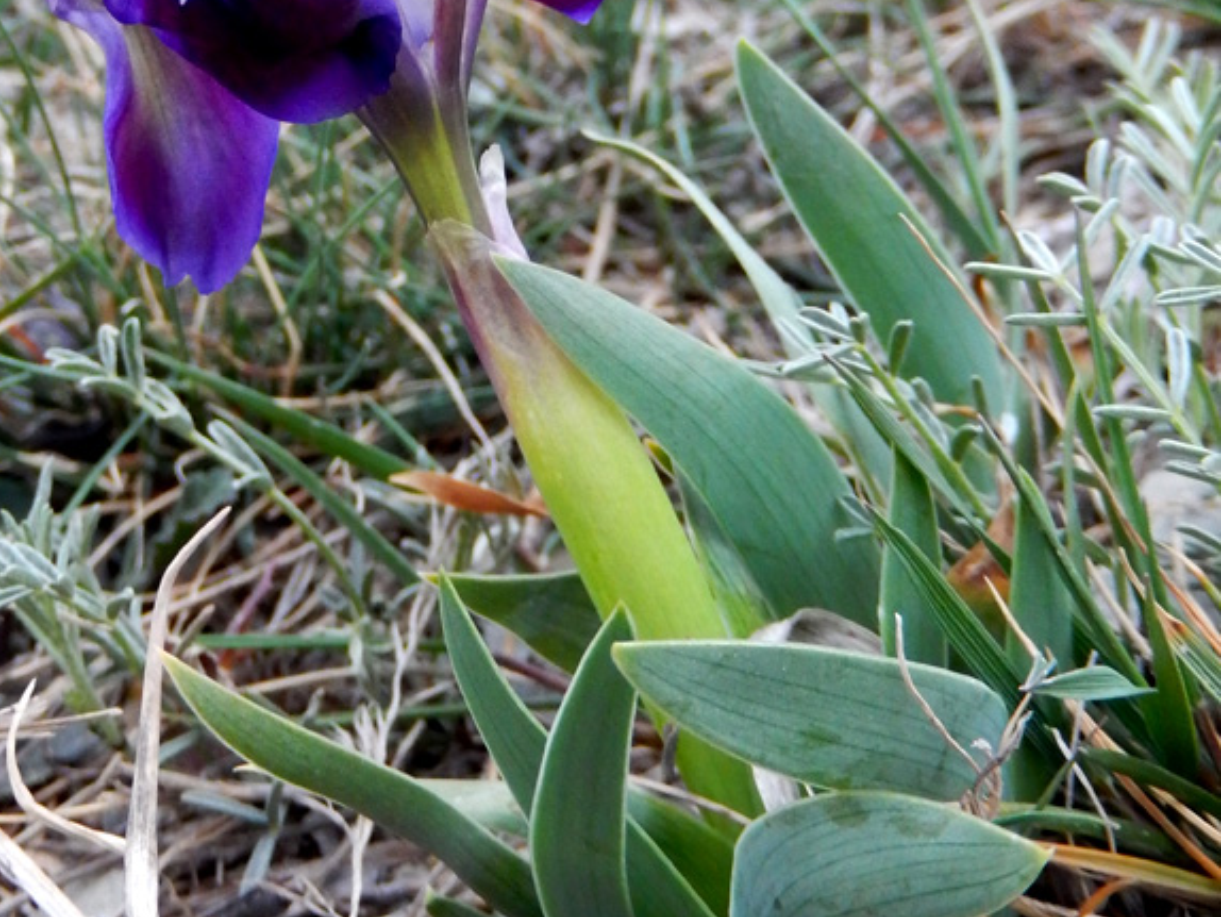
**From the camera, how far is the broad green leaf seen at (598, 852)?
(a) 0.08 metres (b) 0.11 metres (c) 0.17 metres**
c

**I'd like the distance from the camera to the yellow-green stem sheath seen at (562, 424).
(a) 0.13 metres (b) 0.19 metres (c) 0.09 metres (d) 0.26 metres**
b

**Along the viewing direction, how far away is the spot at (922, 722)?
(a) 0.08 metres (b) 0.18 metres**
b

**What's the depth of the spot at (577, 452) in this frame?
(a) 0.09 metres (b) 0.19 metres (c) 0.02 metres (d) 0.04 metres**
b

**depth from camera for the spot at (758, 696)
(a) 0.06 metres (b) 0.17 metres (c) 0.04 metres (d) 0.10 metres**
b

